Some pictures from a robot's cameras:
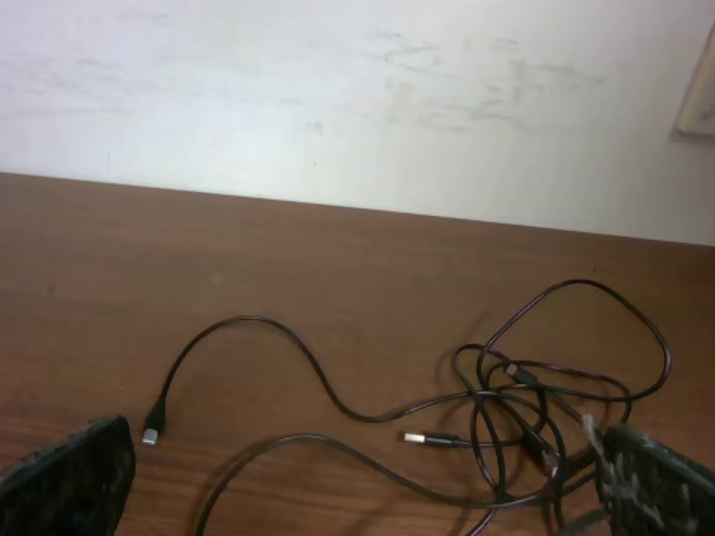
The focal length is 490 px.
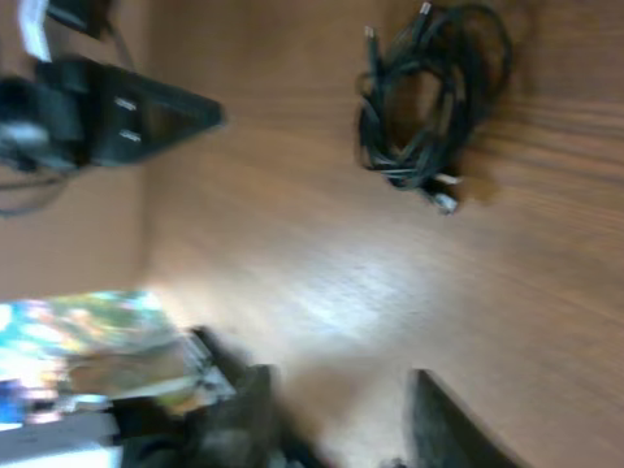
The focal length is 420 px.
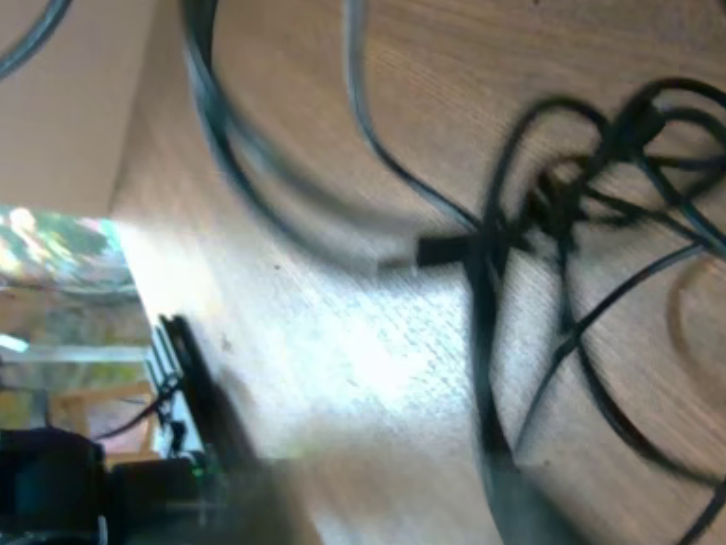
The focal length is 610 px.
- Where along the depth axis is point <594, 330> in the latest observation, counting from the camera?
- Approximately 232 mm.
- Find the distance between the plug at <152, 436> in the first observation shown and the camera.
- Approximately 292 mm.
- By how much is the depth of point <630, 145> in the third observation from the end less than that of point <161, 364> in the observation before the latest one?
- 1885 mm.
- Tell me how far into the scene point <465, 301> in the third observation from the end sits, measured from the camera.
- Approximately 452 mm.
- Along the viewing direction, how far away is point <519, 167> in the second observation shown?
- Approximately 240 mm.
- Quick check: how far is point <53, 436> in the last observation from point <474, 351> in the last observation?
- Approximately 283 mm.
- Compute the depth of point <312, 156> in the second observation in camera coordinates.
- Approximately 413 mm.
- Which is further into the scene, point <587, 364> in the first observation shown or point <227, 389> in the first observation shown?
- Point <587, 364> in the first observation shown.
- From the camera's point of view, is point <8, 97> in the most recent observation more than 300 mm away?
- Yes.
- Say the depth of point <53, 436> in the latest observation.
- Approximately 402 mm.
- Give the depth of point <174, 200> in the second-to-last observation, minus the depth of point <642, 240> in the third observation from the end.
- 147 mm.
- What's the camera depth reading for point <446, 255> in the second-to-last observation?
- Approximately 286 mm.
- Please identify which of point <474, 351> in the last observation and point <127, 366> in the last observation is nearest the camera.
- Point <474, 351> in the last observation.
